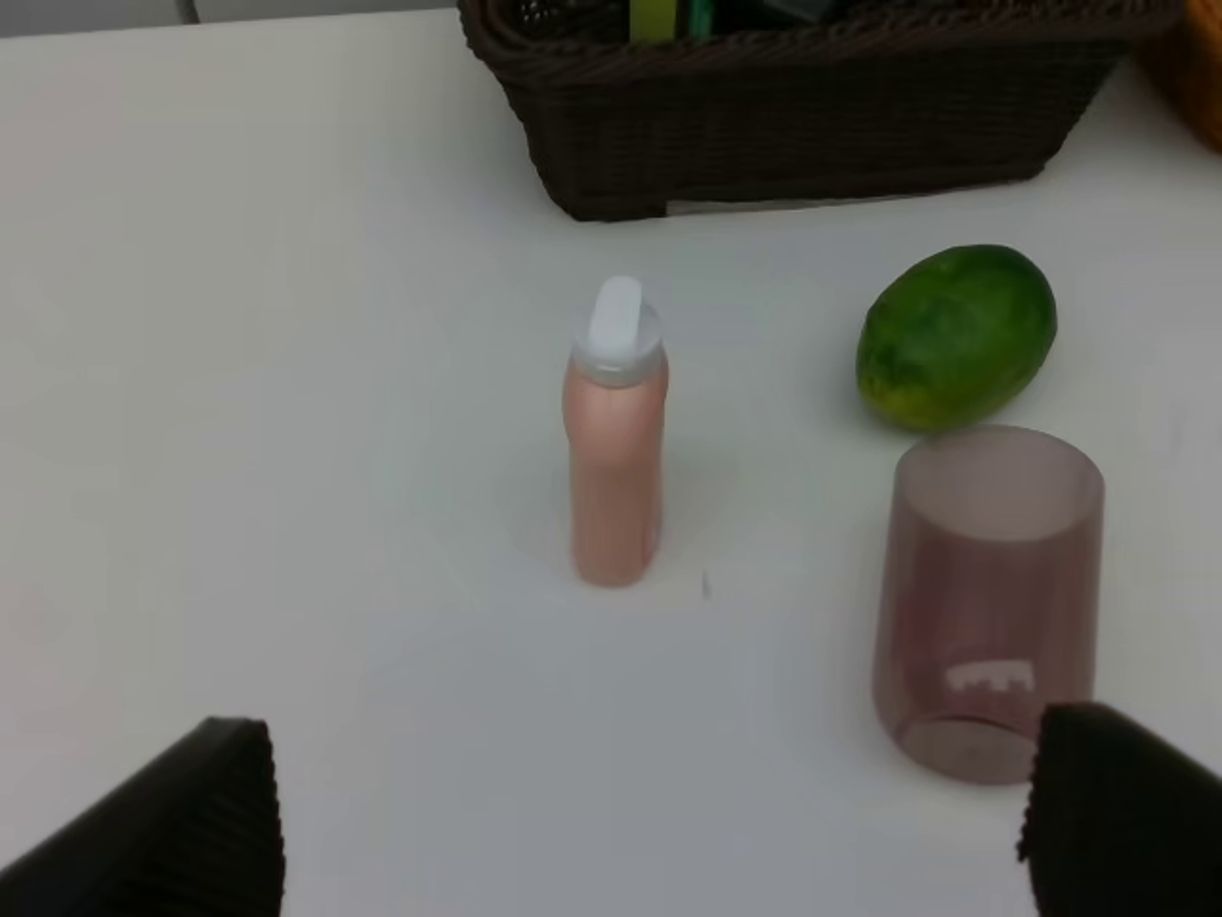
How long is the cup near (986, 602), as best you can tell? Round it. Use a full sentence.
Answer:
In real life, the cup near (986, 602) is about 11 cm long.
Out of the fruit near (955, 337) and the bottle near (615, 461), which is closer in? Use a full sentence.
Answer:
Checking the fruit near (955, 337) against the bottle near (615, 461), the one with less depth is the bottle.
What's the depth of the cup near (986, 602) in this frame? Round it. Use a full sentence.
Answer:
The scene depth at the cup near (986, 602) is 34 cm.
